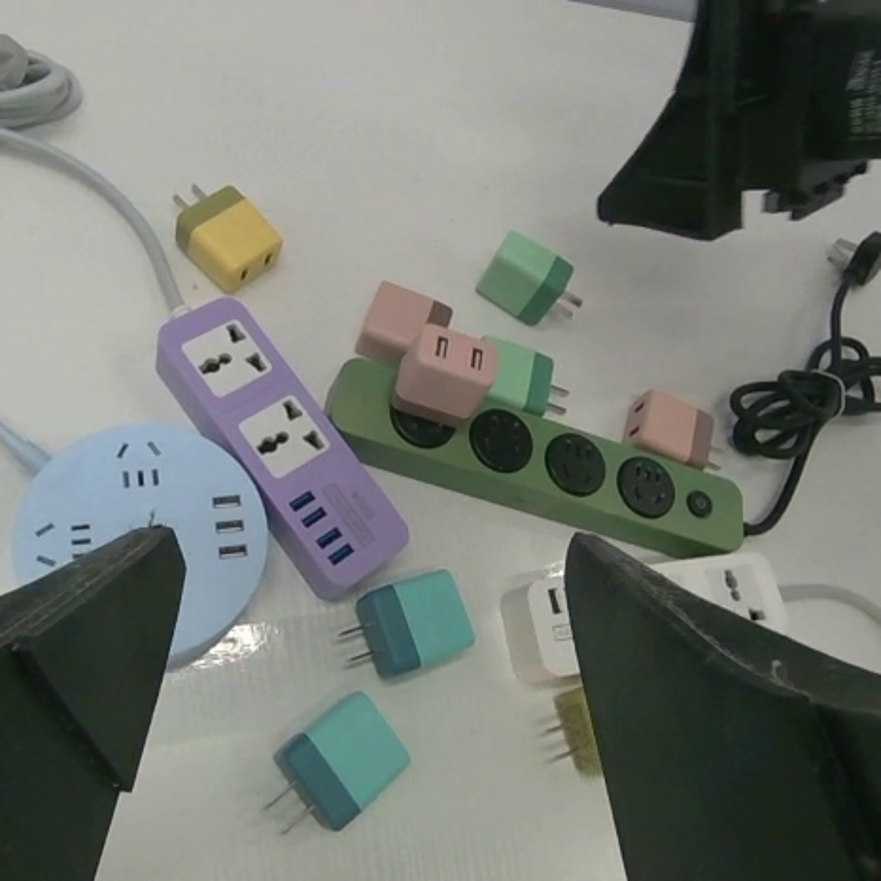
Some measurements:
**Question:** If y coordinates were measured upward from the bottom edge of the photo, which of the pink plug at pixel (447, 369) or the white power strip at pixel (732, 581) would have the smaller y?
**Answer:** the white power strip

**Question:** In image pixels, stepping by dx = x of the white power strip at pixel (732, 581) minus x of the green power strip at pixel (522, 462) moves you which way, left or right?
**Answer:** right

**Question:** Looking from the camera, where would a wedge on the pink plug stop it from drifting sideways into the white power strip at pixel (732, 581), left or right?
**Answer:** right

